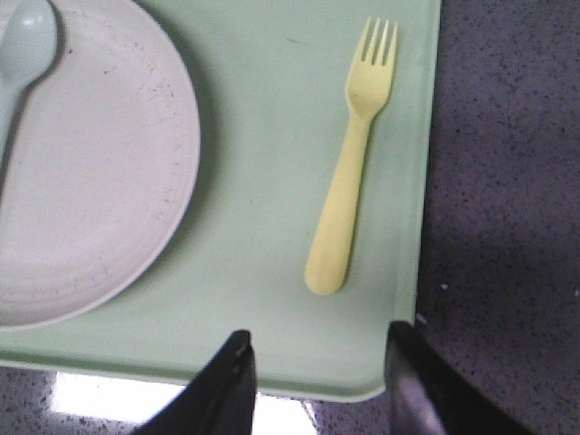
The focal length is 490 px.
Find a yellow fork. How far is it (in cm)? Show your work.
Position in the image: (368, 84)
Opposite edges: (318, 292), (380, 34)
Span in pixels = sqrt((380 - 318)**2 + (292 - 34)**2) = 265 px
True span ~ 15.7 cm
Distance = focal length * true span / span in pixels = 490 * 15.7 / 265 = 29.0 cm
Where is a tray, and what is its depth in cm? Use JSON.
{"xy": [267, 62], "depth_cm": 29.4}
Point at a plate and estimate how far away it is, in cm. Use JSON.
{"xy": [103, 160], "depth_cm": 28.3}
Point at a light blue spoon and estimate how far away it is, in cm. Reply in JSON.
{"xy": [30, 39], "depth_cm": 28.5}
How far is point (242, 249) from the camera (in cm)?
28.0
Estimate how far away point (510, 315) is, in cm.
27.5
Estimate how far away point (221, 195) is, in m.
0.284
